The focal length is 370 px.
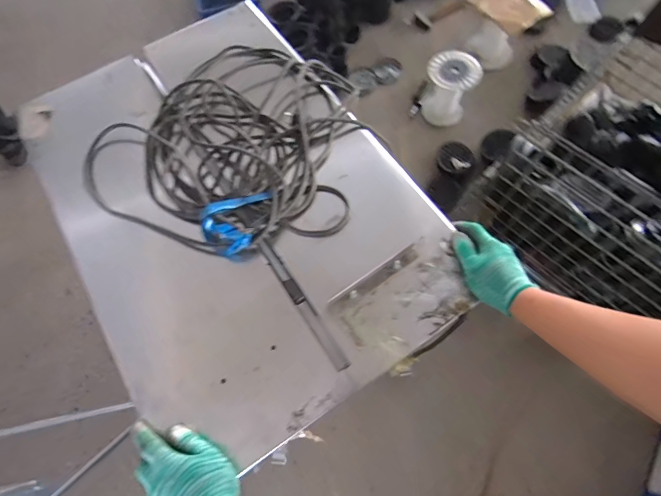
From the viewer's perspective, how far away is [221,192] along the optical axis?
0.619 m

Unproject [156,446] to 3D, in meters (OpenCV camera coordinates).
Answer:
(-0.215, 0.246, 0.456)

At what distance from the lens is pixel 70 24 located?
2038 millimetres

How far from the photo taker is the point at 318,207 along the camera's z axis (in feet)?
1.970

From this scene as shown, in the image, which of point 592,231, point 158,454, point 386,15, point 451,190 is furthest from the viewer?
point 386,15

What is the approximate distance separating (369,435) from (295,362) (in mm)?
776

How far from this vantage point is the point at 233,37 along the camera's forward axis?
30.60 inches

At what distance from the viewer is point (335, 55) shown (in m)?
1.362

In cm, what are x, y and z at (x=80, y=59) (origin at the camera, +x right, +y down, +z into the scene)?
(-141.1, -106.7, 208.2)

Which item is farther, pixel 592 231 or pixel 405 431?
pixel 405 431

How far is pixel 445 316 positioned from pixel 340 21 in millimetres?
1437

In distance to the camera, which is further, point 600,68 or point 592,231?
point 600,68

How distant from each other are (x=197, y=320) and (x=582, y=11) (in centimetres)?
212.4

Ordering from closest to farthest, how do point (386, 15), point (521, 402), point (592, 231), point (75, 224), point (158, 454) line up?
point (158, 454) < point (75, 224) < point (592, 231) < point (521, 402) < point (386, 15)

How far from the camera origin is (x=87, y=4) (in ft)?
6.763

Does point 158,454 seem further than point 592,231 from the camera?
No

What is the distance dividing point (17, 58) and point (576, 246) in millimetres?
2638

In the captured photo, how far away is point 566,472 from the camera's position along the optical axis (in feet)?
3.434

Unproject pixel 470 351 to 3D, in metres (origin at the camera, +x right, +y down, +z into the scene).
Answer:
(0.452, 0.333, 1.188)

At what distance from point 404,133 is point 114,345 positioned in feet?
4.377

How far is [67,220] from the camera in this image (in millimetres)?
585

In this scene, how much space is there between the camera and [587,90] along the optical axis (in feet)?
4.085

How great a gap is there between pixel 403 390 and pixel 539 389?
1.329 ft
